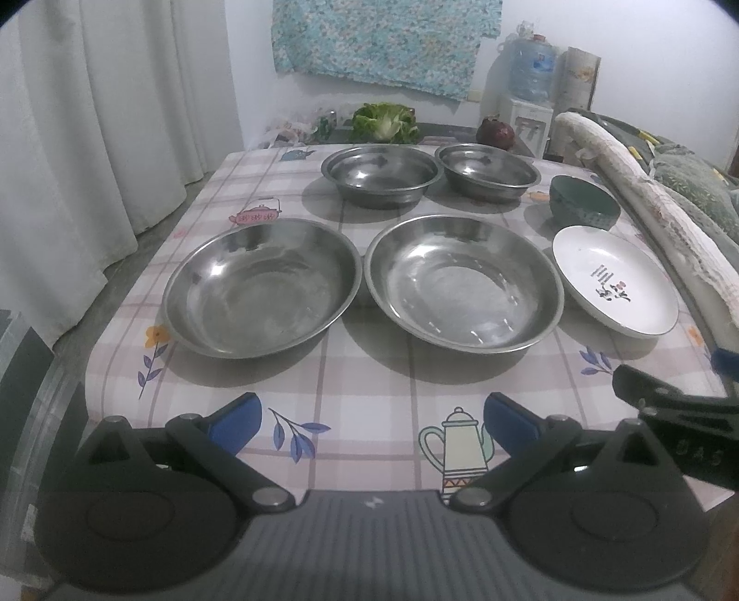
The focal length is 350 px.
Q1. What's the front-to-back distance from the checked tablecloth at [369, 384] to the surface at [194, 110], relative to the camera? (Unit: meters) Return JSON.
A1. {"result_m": 1.13}

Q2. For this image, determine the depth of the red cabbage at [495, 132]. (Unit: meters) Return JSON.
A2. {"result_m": 0.70}

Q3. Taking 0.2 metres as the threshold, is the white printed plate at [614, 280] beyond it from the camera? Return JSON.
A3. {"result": true}

